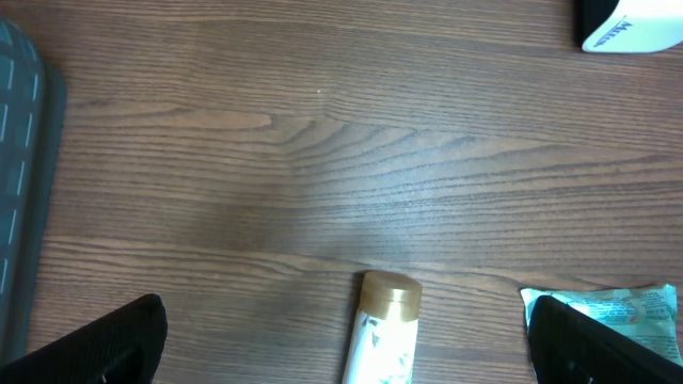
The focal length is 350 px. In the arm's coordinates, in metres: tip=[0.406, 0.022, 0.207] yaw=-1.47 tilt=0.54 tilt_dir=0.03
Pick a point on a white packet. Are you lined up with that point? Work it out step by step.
White packet: at (636, 310)
Going straight down, the gripper lands at: (331, 251)
Offset right in the picture ≈ 0.278 m
Offset up in the picture ≈ -0.052 m
Picture right, in the arm's axes = (cos(yaw), sin(yaw)) = (cos(-1.47), sin(-1.47)) = (0.101, -0.995)
Picture up, in the arm's axes = (-sin(yaw), cos(yaw)) = (0.995, 0.101)
Move = offset right · picture right + offset up · picture up = 0.278 · (0.101, -0.995) + (-0.052) · (0.995, 0.101) = (-0.024, -0.282) m
New position = tip + move = (0.406, 0.022) + (-0.024, -0.282) = (0.382, -0.260) m
Distance to move = √((-0.024)² + (-0.282)²) = 0.283 m
Lined up (within 0.02 m)? 0.283 ≥ 0.02, so no
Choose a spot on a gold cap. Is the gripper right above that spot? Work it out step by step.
Gold cap: at (390, 291)
Going straight down, the gripper lands at: (331, 251)
Offset right in the picture ≈ 0.044 m
Offset up in the picture ≈ -0.026 m
Picture right, in the arm's axes = (cos(yaw), sin(yaw)) = (cos(-1.47), sin(-1.47)) = (0.101, -0.995)
Picture up, in the arm's axes = (-sin(yaw), cos(yaw)) = (0.995, 0.101)
Move = offset right · picture right + offset up · picture up = 0.044 · (0.101, -0.995) + (-0.026) · (0.995, 0.101) = (-0.021, -0.046) m
New position = tip + move = (0.406, 0.022) + (-0.021, -0.046) = (0.385, -0.024) m
Distance to move = √((-0.021)² + (-0.046)²) = 0.051 m
Lined up (within 0.02 m)? 0.051 ≥ 0.02, so no
